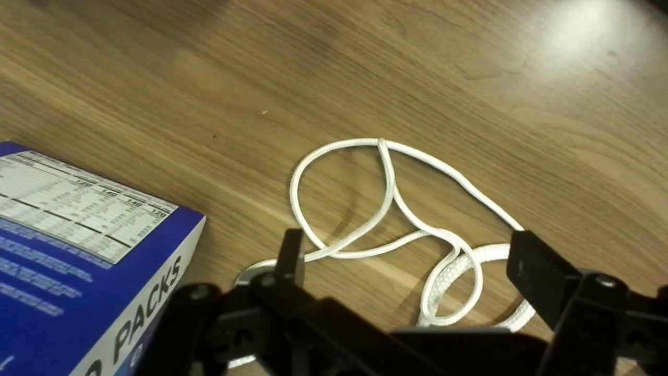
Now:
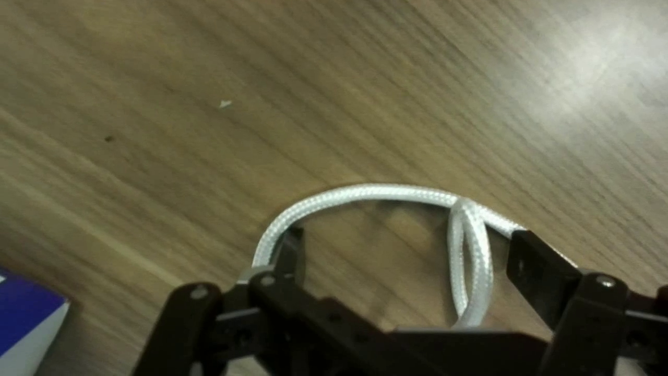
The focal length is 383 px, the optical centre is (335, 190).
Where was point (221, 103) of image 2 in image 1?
[263, 112]
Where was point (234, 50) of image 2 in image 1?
[265, 87]
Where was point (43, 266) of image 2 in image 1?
[190, 202]
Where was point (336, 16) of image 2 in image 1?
[309, 64]
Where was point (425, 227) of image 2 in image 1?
[371, 158]
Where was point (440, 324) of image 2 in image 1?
[389, 208]
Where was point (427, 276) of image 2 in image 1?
[376, 183]
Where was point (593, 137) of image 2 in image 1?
[446, 100]
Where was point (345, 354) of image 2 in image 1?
on the gripper
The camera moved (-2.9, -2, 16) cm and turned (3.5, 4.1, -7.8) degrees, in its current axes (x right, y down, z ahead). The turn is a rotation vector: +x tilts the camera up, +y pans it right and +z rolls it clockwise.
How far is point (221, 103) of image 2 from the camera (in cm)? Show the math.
Match in image 1: (263, 112)
Lens distortion: small
Corrected for the turn = (263, 112) rotated by (-3.5, -4.1, 7.8) degrees = (245, 124)
Shift in x = 245 - 221 = 24 px
Pixels from centre = 245 - 335 = -90 px
Depth = (focal length * move right - pixels from centre * move ahead) / shift = (383 * (-2.9) - (-90) * 16) / 24 = (-1110.7 - (-1440)) / 24 = 329.3 / 24 = 13.7 cm
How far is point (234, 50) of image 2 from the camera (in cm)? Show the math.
Match in image 1: (265, 87)
Lens distortion: small
Corrected for the turn = (265, 87) rotated by (-3.5, -4.1, 7.8) degrees = (251, 100)
Shift in y = 100 - 50 = 50 px
Pixels from centre = 100 - 190 = -90 px
Depth = (focal length * move down - pixels from centre * move ahead) / shift = (383 * (-2) - (-90) * 16) / 50 = (-766 - (-1440)) / 50 = 674 / 50 = 13.5 cm
